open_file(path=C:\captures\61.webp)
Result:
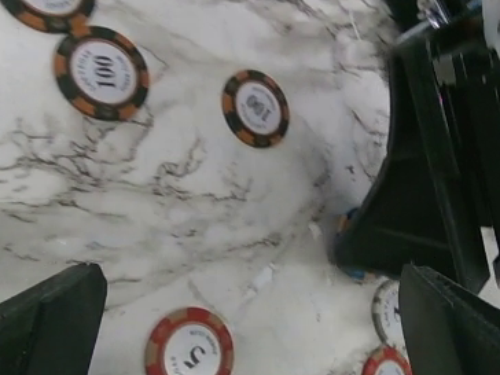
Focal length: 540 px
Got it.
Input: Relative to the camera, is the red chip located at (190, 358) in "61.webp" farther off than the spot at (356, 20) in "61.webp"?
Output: No
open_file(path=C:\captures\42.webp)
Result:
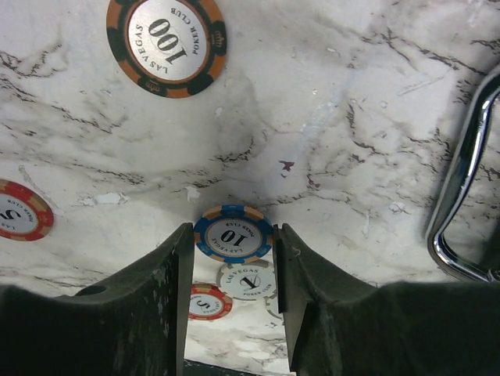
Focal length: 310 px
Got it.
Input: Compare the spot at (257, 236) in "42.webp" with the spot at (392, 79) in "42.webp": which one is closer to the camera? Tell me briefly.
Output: The spot at (392, 79) in "42.webp", it seems.
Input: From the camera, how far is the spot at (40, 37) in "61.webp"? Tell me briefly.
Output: Close to 214 mm.
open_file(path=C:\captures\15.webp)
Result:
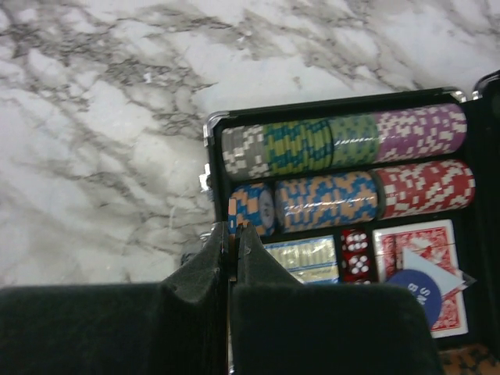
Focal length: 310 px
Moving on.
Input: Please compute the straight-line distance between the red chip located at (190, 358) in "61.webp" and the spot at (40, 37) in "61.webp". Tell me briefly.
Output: 140 mm
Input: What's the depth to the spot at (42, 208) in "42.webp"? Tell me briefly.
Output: I'd say 151 mm.
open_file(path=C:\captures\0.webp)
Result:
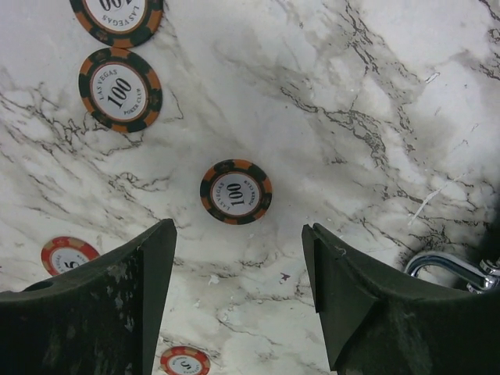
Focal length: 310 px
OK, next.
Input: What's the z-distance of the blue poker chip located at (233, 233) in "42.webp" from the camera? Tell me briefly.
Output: It's about 149 mm away.
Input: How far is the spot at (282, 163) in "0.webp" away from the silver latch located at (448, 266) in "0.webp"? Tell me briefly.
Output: About 108 mm.
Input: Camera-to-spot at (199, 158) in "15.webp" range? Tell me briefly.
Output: Somewhere near 258 mm.
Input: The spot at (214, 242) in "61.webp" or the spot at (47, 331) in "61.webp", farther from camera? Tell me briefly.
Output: The spot at (214, 242) in "61.webp" is deeper.
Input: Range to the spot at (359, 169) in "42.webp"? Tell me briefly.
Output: It's roughly 139 mm from the lens.
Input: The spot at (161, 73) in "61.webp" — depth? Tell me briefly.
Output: The camera is 243 mm from the spot at (161, 73) in "61.webp".
